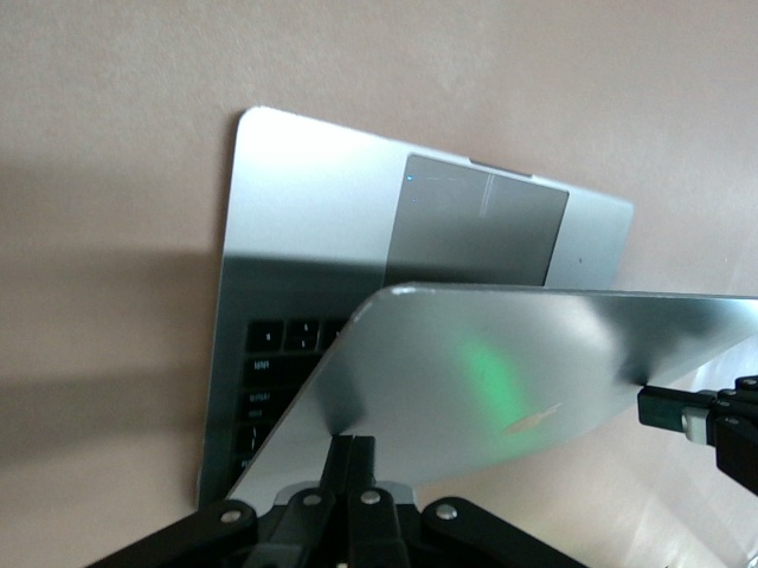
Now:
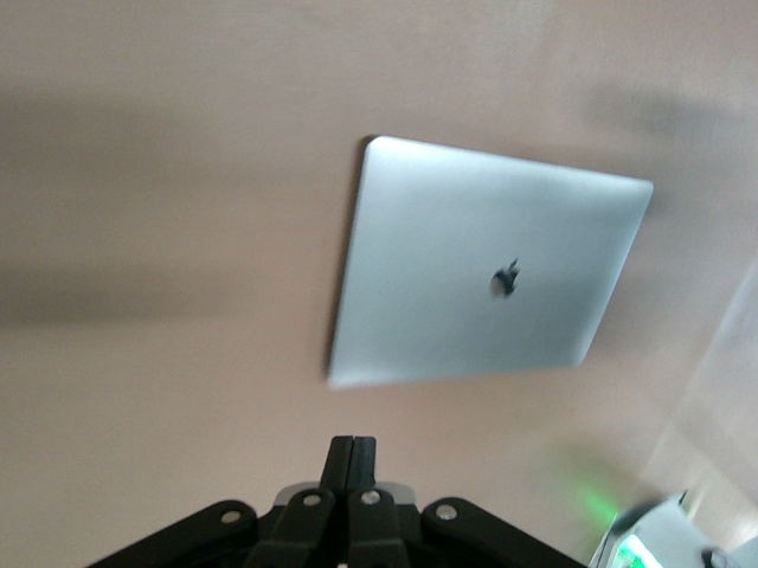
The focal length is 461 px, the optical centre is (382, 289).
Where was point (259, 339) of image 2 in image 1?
[56, 476]
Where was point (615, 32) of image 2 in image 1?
out of view
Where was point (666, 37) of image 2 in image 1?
[648, 18]
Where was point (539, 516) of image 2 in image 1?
out of view
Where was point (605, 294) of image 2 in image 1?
hidden
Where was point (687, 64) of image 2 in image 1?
[668, 58]
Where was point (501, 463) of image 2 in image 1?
out of view
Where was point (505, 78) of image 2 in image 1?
[459, 42]
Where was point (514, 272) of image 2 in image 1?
hidden
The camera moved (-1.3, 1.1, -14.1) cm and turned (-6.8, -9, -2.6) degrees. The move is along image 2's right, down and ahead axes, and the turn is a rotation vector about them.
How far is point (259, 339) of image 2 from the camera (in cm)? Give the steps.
Same point in image 1: (56, 476)
Lens distortion: small
Corrected for the turn = (56, 476) rotated by (6.8, 9, 2.6) degrees = (158, 390)
Parallax in x = 158 − 259 = -101 px
Pixels from centre = 158 − 382 = -224 px
Depth = (focal length × move right − pixels from centre × move ahead) ÷ parallax = (461 × (-1.3) − (-224) × (-14.1)) ÷ (-101) = (-599.3 − 3158.4) ÷ (-101) = -3757.7 ÷ (-101) = 37.2 cm
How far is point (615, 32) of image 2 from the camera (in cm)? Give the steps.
Same point in image 1: out of view, so can't triangulate
Estimated depth ≈ 37.1 cm
